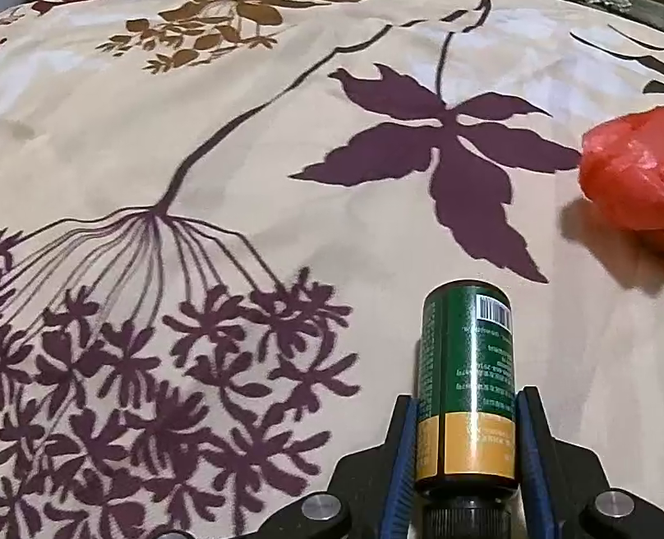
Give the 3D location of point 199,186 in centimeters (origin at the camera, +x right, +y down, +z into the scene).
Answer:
(-5.2, -3.1, 18.7)

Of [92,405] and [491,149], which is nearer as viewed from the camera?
[92,405]

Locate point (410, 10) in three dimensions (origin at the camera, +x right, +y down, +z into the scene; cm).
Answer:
(4.8, -19.2, 33.6)

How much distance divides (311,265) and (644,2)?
2.49 m

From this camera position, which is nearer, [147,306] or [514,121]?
[147,306]

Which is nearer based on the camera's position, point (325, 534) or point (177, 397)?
point (325, 534)

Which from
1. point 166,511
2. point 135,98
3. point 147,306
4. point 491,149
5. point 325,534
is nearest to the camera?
point 325,534

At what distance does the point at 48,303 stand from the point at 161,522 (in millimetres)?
84

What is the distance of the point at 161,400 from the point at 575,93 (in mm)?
244

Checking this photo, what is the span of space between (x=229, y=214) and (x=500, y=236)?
0.314 ft

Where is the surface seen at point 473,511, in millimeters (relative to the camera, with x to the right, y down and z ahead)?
(27, 50, 92)

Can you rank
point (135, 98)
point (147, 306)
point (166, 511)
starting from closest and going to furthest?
1. point (166, 511)
2. point (147, 306)
3. point (135, 98)

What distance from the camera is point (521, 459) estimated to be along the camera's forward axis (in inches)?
3.65

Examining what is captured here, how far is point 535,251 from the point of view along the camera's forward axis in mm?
165

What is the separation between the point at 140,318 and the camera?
149 millimetres

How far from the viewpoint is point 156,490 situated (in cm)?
11.6

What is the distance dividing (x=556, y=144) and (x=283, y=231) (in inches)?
5.01

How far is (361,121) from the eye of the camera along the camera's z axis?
212mm

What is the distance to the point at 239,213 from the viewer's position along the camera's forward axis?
6.95 inches

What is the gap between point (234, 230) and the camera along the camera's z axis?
0.17m

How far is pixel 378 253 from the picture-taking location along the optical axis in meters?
0.16

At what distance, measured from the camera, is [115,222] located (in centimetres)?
17.6

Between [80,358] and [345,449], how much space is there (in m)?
0.09
